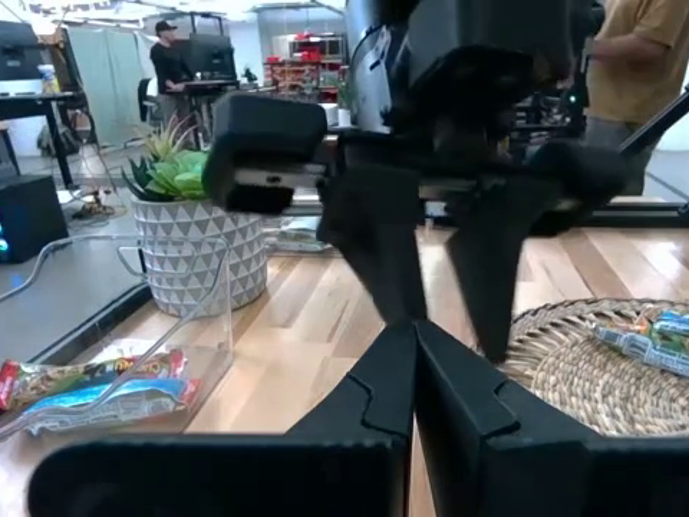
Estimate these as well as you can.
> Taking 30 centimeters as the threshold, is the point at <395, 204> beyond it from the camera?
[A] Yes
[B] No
B
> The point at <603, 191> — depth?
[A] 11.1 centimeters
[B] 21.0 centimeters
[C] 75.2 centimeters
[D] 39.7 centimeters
B
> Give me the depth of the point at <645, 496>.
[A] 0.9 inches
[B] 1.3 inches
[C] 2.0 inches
B
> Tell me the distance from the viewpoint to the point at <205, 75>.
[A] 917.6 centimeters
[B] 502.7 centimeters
B
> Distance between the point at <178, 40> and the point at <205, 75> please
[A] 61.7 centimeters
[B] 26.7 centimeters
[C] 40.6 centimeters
C
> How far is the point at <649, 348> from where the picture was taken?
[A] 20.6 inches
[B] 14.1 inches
B
